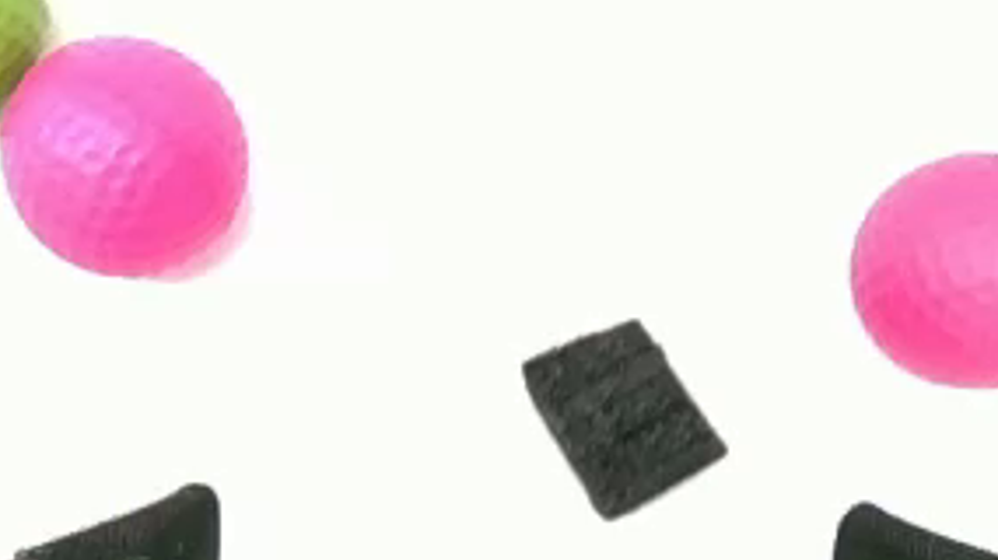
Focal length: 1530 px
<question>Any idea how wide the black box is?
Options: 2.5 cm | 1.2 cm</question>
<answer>2.5 cm</answer>
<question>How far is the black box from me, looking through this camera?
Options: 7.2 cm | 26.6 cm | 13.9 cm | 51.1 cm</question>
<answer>26.6 cm</answer>
